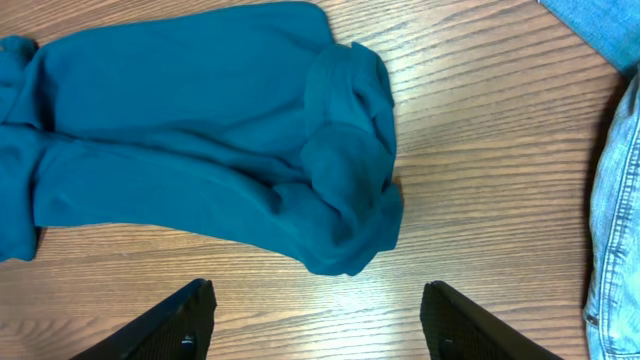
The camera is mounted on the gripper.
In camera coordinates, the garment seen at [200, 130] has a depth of 13.9 in.
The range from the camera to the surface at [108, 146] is 14.6 in.
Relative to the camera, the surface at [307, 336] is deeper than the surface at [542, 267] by 2.9 in.
